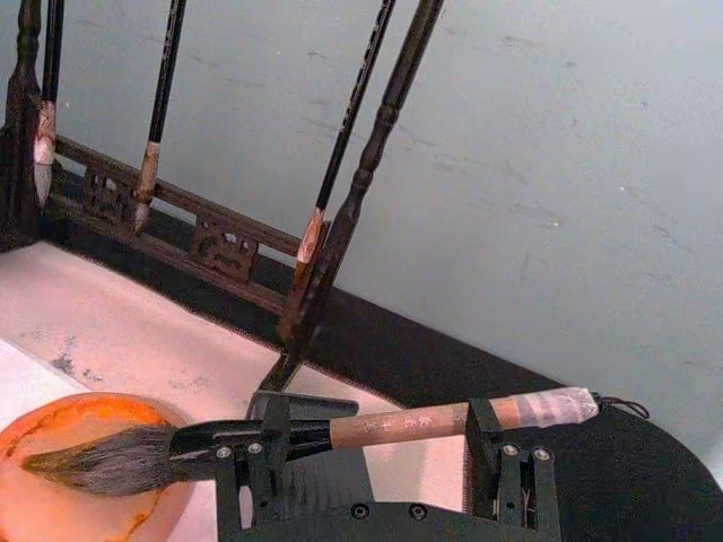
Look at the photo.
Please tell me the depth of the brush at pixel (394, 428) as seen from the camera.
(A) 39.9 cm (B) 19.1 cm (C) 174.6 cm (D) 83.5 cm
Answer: B
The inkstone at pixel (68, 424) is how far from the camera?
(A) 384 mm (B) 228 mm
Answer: B
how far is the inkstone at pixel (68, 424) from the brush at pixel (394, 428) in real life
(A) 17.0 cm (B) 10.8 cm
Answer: A
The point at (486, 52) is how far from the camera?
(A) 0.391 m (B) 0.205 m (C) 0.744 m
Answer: A
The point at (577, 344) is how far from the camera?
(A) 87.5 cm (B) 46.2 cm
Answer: B
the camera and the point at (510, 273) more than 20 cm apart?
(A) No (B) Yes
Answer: B
